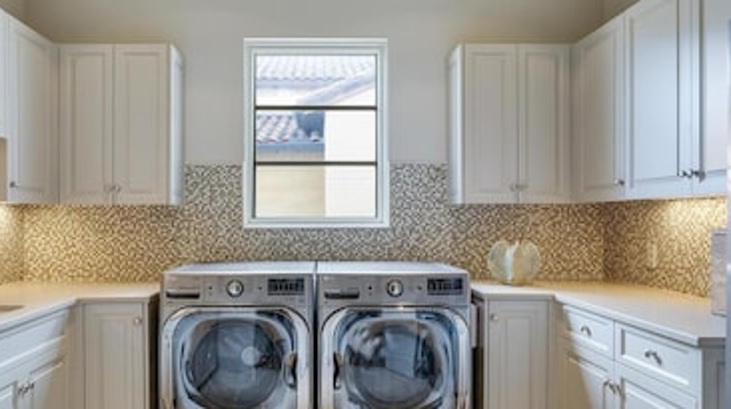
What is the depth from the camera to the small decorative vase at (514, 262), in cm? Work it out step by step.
Edges: (486, 261), (541, 261)
Actual size across the view ≈ 28.4 cm
Apparent size = 541 - 486 = 55 px
Focal length ≈ 590 px
Depth = focal length · actual size / apparent size = 590 · 28.4 / 55 = 304.7 cm
